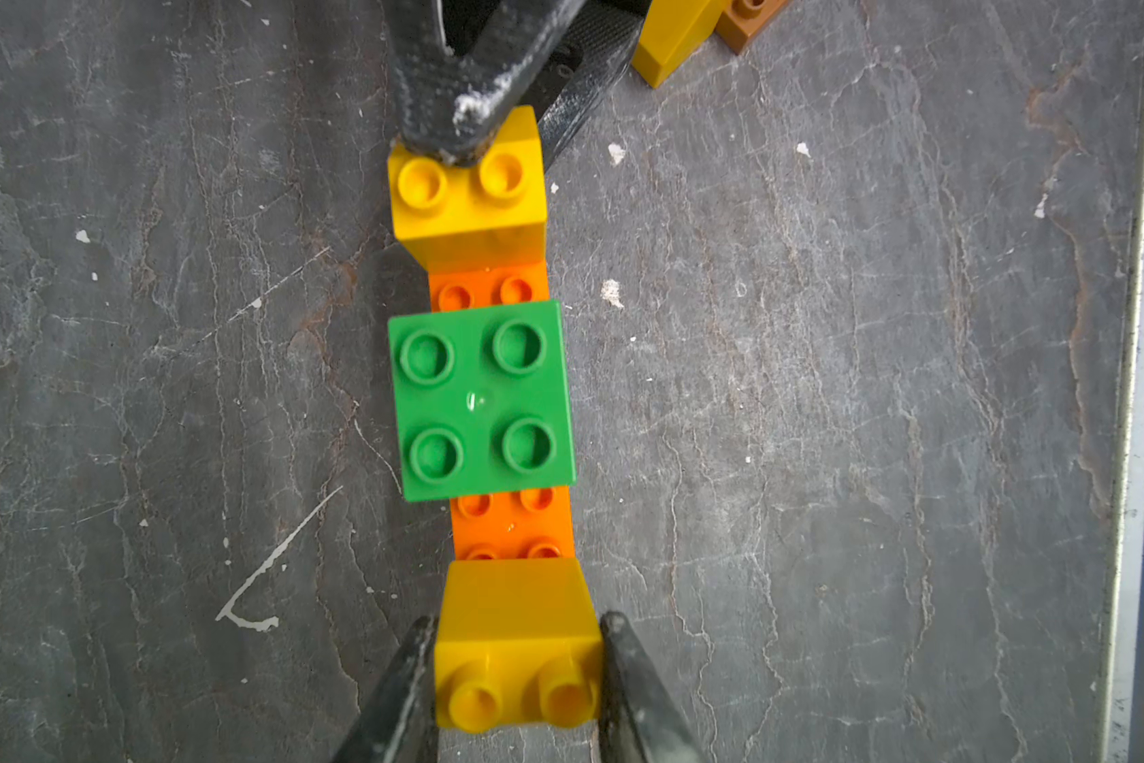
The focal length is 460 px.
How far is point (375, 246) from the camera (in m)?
0.181
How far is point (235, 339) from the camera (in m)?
0.182
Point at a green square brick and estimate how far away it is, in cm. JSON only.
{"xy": [481, 401], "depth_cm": 9.4}
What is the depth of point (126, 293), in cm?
18.4
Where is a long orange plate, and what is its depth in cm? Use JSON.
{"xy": [514, 527], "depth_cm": 11.0}
